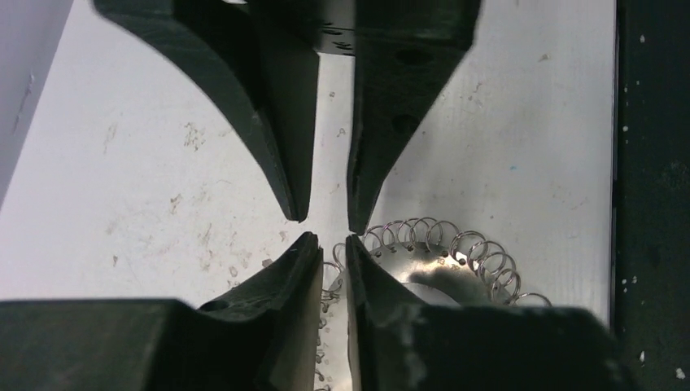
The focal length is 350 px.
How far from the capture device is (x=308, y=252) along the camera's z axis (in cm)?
11.5

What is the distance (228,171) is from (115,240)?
16.0 centimetres

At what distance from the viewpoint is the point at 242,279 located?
290 mm

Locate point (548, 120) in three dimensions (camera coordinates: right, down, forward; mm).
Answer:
(129, -50, 220)

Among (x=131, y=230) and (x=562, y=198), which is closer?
(x=562, y=198)

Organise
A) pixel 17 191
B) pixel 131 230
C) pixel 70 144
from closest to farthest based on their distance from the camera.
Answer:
pixel 131 230, pixel 70 144, pixel 17 191

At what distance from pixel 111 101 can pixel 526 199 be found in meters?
0.478

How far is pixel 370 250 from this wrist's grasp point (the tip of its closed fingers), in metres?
0.105

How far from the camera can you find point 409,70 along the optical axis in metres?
0.078

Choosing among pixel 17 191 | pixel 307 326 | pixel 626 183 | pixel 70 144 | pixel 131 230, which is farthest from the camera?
pixel 17 191

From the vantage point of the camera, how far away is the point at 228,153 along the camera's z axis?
0.330 m

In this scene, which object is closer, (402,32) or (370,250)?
(402,32)

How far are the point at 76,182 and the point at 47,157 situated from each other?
93mm

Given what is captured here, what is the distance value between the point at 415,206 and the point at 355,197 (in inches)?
4.38

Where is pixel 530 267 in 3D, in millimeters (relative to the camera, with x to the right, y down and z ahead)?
(110, 40, 205)

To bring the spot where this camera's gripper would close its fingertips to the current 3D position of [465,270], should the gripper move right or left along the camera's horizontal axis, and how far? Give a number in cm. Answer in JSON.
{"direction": "right", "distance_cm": 8.2}

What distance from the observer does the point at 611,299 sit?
7.33 inches

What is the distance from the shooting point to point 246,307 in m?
0.072

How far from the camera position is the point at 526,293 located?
0.666 feet

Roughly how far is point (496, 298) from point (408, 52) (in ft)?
0.596

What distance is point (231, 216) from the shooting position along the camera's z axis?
0.311 metres

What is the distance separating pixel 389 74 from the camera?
8.1cm

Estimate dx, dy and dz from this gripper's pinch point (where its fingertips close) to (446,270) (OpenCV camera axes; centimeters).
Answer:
(7.1, 2.8, 7.5)

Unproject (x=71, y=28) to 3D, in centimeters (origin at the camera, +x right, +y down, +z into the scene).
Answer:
(-42.0, -26.5, 53.7)

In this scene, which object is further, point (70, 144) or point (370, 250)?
point (70, 144)

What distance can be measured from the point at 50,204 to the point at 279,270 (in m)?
0.495

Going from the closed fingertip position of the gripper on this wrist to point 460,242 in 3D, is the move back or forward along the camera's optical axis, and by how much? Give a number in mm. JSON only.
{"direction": "forward", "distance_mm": 75}
